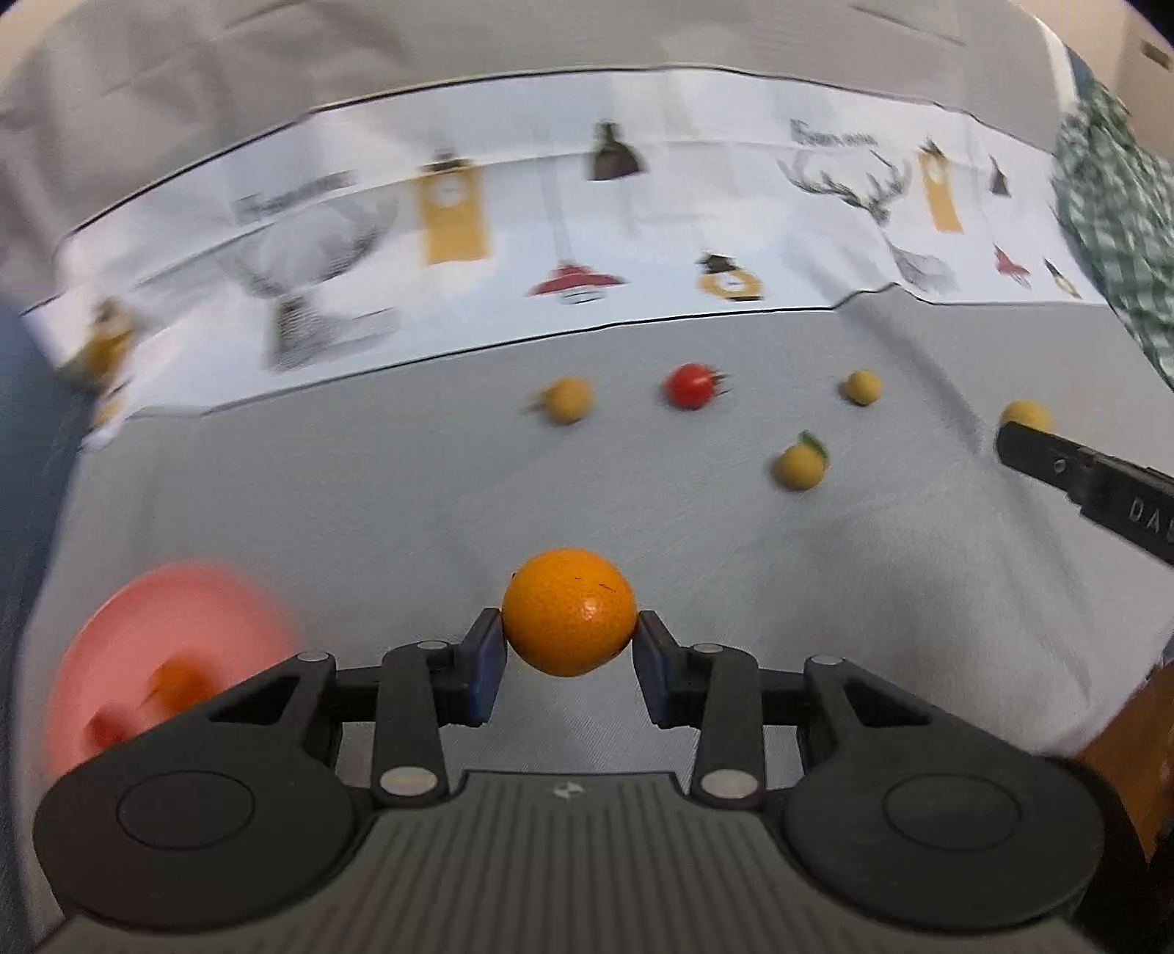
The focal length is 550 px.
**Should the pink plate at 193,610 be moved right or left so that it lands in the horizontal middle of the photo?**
right

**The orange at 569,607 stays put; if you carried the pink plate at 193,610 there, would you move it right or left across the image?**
right

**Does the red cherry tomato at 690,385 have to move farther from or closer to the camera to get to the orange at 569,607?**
closer

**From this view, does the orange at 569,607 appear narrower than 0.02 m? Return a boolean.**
false

